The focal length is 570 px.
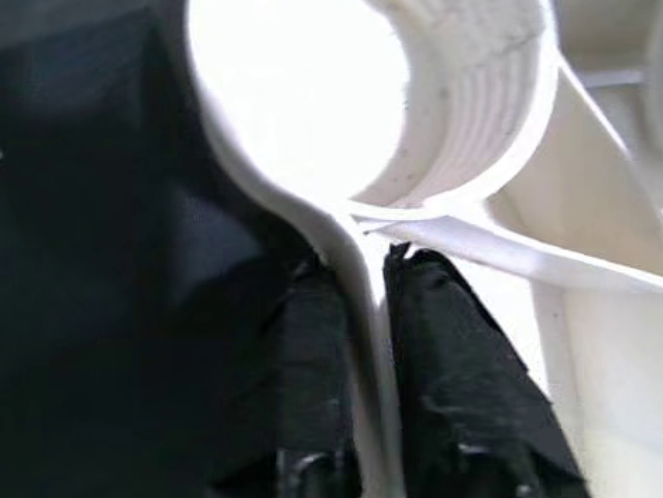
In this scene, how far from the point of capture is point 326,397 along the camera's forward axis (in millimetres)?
65

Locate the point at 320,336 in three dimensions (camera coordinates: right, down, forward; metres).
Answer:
(-0.001, 0.011, 0.074)

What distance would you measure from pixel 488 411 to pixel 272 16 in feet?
0.33

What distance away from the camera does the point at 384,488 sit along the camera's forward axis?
0.08 metres

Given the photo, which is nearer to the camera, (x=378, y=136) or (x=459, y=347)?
(x=459, y=347)

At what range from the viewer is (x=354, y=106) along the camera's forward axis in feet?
0.44

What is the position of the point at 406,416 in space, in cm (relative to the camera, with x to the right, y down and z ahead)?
(1.0, 2.1, 7.4)

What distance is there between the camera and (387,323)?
83 millimetres

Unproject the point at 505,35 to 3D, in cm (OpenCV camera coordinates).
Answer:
(3.8, -4.7, 12.6)

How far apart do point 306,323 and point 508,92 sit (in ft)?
0.26

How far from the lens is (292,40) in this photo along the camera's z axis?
5.27 inches

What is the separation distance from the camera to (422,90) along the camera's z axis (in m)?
0.14

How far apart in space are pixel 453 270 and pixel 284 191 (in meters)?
0.03

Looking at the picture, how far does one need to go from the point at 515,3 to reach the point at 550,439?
0.307 ft

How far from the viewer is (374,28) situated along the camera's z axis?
5.44 inches

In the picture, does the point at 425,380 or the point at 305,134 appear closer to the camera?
the point at 425,380

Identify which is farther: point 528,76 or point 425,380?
point 528,76

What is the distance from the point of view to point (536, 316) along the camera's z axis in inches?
6.58

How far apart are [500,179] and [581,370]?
8.2cm

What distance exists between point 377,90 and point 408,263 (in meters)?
0.06

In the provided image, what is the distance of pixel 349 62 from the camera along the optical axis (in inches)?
5.41
